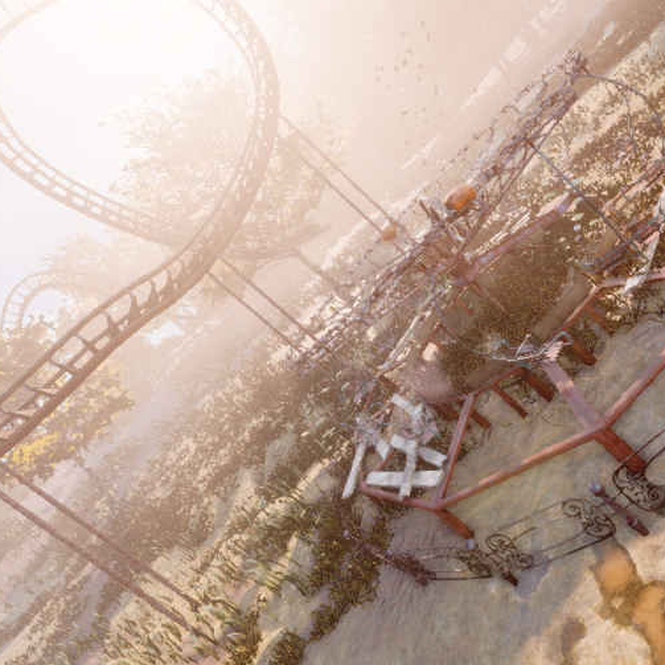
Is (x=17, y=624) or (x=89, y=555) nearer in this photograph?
(x=89, y=555)

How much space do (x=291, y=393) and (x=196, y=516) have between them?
808 centimetres

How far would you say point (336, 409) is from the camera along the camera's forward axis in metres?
20.2

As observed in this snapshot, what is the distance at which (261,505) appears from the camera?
12.5 metres

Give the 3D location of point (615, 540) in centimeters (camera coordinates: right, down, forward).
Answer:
(368, 268, 541)

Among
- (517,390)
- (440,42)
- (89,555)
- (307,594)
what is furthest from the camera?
(440,42)

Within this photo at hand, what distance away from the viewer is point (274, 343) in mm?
39562

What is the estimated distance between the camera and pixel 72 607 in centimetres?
2760

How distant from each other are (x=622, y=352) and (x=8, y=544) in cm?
6021

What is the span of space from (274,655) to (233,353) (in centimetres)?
4001

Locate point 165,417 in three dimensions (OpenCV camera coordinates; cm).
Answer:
(-1795, 904, 4835)

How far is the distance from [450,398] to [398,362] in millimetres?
5138

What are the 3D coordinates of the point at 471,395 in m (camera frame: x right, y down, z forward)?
(3.04, 1.35, 9.08)

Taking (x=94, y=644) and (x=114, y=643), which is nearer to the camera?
(x=114, y=643)

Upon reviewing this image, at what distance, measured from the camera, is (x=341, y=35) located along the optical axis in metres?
56.5

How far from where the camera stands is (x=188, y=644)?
561 inches

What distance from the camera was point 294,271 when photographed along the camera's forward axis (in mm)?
65621

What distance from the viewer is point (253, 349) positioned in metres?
43.4

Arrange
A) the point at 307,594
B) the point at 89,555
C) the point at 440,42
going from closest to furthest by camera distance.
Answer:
the point at 307,594, the point at 89,555, the point at 440,42

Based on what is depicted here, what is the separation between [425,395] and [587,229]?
6.37m

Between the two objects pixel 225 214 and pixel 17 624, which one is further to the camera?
pixel 17 624

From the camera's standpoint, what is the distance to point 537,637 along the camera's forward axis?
5465 mm

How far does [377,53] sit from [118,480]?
62.6 meters
